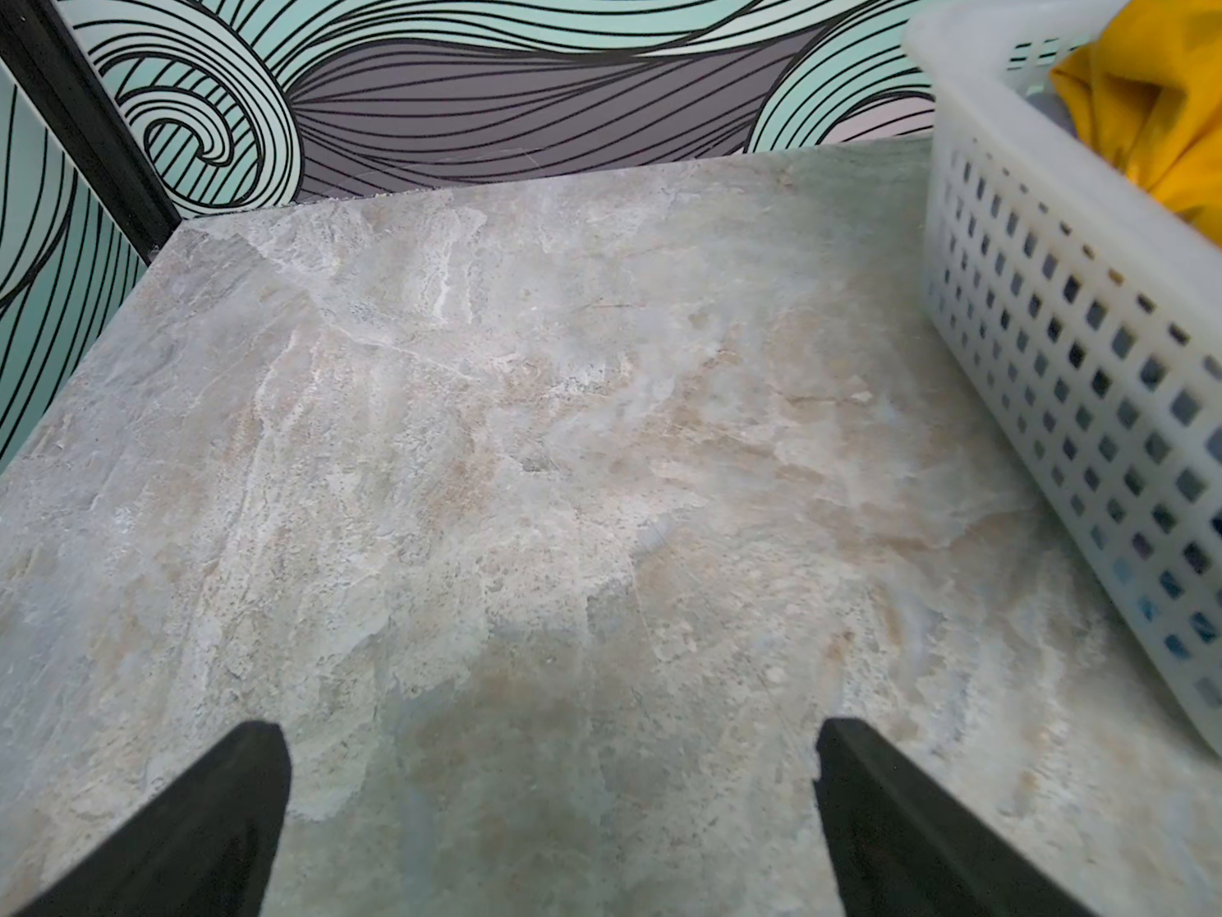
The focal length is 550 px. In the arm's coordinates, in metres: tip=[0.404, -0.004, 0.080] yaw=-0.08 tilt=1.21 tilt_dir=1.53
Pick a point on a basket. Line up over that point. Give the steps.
Basket: pixel (1163, 388)
Where the gripper would land: (581, 819)
Gap right in the image ≈ 0.140 m
Gap up in the image ≈ 0.062 m
Image right, in the arm's axes = (cos(yaw), sin(yaw)) = (cos(-0.08), sin(-0.08)) = (0.997, -0.080)
Image up, in the arm's axes = (-sin(yaw), cos(yaw)) = (0.080, 0.997)
Move = gap right · image right + gap up · image up = 0.140 · (0.997, -0.080) + 0.062 · (0.080, 0.997) = (0.145, 0.051) m
Goal = tip + move = (0.404, -0.004) + (0.145, 0.051) = (0.549, 0.047) m
Distance to move = √(0.145² + 0.051²) = 0.154 m
Already lined up (within 0.02 m)? 0.154 ≥ 0.02, so no
